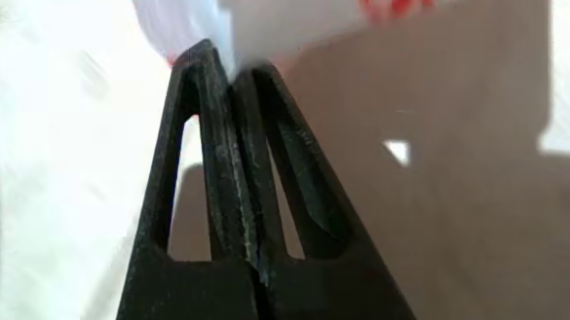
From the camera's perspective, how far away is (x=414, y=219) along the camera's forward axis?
182 millimetres

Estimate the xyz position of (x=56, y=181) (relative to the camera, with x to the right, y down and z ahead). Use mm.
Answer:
(-76, 7, 200)

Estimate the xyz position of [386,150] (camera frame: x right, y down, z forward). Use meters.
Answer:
(0.027, -0.003, 0.182)

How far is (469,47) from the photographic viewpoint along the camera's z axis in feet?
0.58

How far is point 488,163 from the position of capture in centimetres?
17.7

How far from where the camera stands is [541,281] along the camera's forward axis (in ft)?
0.58

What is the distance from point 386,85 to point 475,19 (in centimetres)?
2.9

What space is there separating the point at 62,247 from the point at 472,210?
12.4cm

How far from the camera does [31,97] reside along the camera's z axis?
19.9 centimetres

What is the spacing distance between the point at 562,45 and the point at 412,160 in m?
0.05

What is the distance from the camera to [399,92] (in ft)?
0.59

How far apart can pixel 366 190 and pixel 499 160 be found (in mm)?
35

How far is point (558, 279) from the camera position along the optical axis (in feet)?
0.58

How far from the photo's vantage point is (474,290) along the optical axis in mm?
180

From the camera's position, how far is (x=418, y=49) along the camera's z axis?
0.588 ft

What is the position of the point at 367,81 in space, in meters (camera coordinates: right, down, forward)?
(0.022, -0.023, 0.182)
